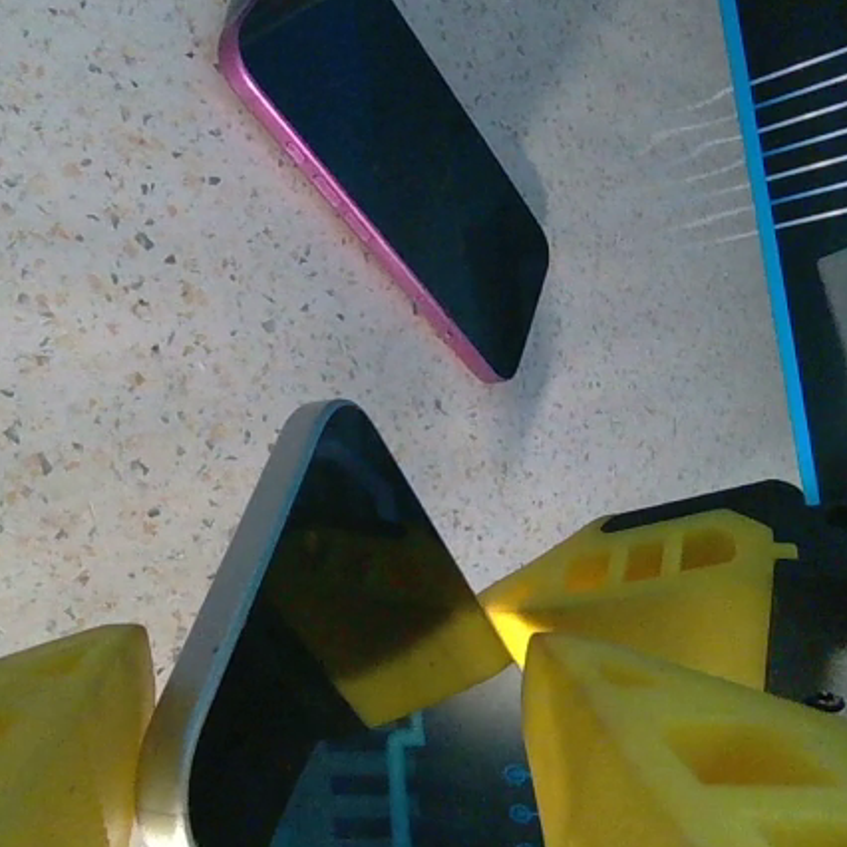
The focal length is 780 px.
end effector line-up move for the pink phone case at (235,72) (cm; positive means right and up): [-2.7, 5.5]
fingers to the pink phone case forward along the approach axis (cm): 14.2
